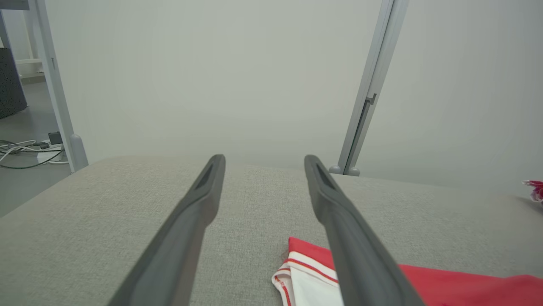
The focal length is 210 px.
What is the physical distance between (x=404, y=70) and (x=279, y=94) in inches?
15.12

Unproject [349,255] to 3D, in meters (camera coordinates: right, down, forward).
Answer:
(0.024, 0.033, 0.061)

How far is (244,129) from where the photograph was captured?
722 millimetres

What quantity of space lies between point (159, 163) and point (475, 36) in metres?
0.90

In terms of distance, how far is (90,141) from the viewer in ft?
2.58

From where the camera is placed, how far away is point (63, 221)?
0.857ft

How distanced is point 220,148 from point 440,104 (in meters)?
0.75

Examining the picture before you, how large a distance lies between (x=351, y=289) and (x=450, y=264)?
0.972ft

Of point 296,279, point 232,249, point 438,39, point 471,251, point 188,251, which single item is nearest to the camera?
point 188,251

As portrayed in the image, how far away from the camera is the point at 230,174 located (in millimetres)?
404

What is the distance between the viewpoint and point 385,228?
0.30 m

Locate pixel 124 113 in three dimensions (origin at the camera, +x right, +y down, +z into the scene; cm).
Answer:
(-52.2, -11.5, 72.7)

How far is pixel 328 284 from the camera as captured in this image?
20.3 centimetres

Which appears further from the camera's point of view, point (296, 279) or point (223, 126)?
point (223, 126)

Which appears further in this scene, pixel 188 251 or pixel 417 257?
pixel 417 257

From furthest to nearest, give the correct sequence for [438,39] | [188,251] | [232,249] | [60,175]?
[60,175] → [438,39] → [232,249] → [188,251]

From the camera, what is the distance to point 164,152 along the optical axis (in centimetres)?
77.8

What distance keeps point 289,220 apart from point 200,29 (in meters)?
0.59

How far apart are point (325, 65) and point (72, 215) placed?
65.6cm

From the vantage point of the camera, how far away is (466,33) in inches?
22.32

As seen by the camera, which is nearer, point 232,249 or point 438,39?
point 232,249

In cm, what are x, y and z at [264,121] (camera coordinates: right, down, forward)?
(-2.3, -8.2, 70.6)

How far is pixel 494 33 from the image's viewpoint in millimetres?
559
